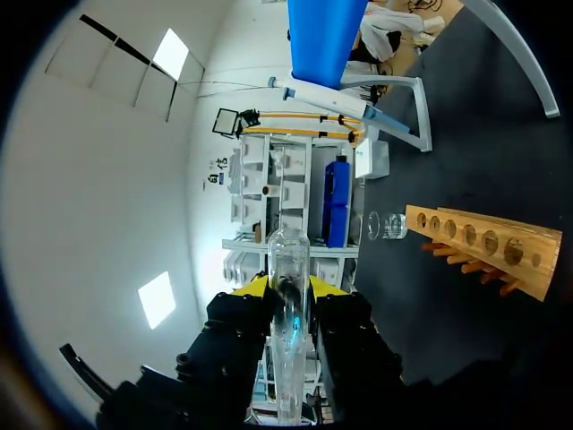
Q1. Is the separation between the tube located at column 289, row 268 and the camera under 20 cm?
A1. yes

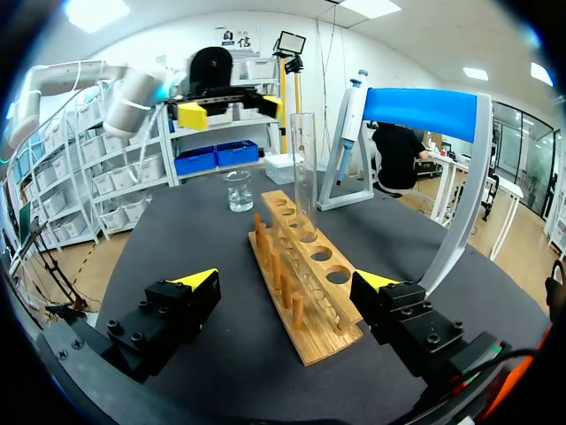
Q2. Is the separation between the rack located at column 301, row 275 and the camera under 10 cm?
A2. no

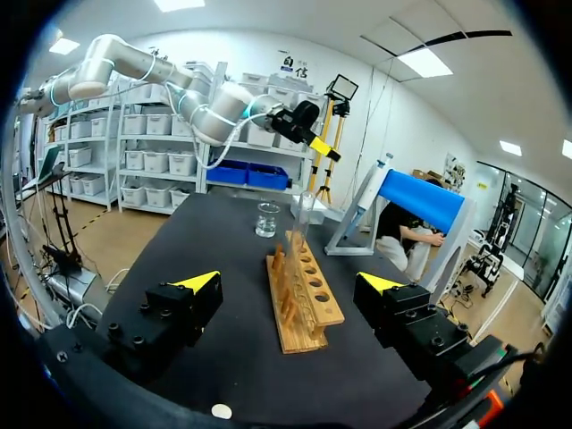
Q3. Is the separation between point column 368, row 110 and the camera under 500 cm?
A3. yes

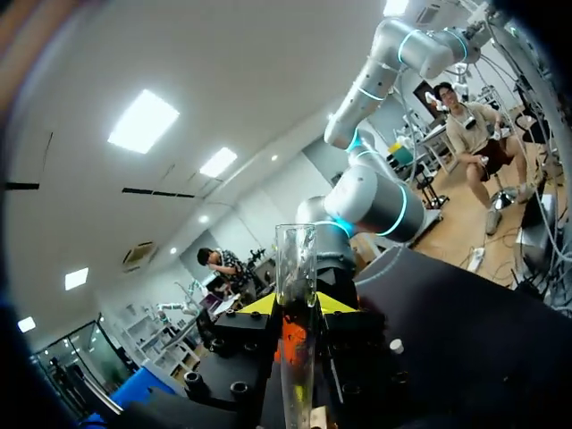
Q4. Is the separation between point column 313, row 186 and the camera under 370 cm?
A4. no

